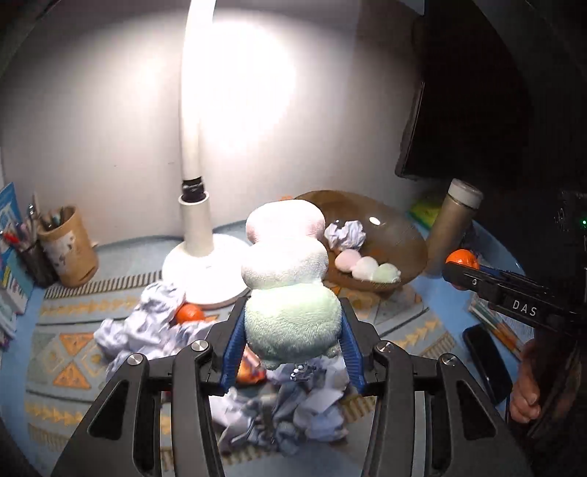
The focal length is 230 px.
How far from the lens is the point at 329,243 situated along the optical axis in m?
0.417

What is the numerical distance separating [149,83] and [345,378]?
474mm

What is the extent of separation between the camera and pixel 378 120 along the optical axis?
40.6 cm

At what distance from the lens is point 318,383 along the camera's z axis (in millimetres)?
206

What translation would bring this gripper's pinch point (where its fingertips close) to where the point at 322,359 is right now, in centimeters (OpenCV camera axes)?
(3.5, 9.3, 9.6)

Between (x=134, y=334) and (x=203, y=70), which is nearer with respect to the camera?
(x=134, y=334)

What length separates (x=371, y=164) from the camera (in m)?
0.478

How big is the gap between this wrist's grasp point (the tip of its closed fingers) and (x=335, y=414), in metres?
0.148

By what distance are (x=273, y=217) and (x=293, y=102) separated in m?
0.300

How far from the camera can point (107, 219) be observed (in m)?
0.317

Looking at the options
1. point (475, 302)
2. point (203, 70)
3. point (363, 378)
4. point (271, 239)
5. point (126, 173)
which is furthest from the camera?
point (475, 302)

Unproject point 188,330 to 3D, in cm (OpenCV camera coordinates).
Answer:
(-9.5, 7.9, 18.2)

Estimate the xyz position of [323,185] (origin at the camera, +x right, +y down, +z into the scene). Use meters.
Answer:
(0.069, -0.127, 0.467)

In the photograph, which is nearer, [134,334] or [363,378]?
[363,378]

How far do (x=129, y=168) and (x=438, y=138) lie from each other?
22.36 inches

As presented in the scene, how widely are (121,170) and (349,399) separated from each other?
18.73 inches

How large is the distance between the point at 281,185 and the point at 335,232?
13.7cm

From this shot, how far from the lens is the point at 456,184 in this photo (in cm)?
31.2

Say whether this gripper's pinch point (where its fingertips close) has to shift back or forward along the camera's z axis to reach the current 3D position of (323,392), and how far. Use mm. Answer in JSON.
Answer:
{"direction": "forward", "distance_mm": 62}

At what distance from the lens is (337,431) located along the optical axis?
169mm

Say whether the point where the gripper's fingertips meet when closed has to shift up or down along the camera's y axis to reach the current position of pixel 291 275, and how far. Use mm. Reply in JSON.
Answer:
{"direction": "up", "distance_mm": 20}

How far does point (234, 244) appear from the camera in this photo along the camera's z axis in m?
0.391

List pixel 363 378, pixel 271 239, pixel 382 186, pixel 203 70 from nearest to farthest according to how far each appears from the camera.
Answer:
1. pixel 363 378
2. pixel 271 239
3. pixel 203 70
4. pixel 382 186

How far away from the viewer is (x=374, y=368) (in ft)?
0.220

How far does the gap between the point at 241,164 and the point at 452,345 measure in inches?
18.99

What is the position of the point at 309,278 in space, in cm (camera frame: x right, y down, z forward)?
(0.9, 1.7, 11.4)

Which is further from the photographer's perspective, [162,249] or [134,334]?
[162,249]
